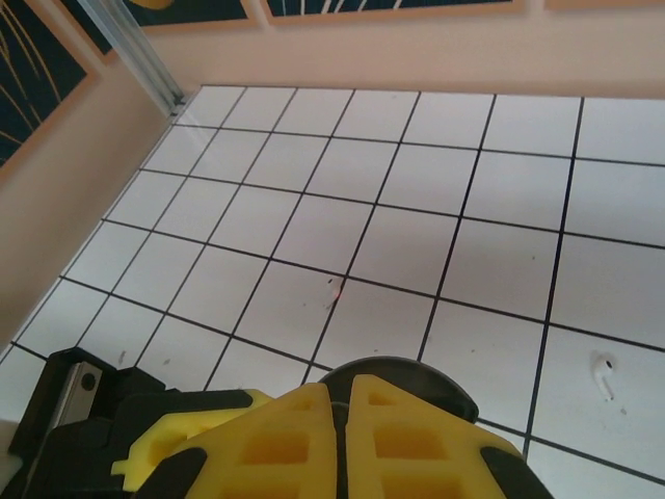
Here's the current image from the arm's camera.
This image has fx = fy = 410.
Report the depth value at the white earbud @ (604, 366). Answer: The camera is 33.5 centimeters from the white earbud @ (604, 366).
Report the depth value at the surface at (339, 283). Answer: The camera is 44.7 centimeters from the surface at (339, 283).
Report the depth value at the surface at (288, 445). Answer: The camera is 7.1 centimeters from the surface at (288, 445).
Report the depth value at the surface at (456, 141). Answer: The camera is 50.5 centimeters from the surface at (456, 141).
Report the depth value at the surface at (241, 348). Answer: The camera is 43.7 centimeters from the surface at (241, 348).
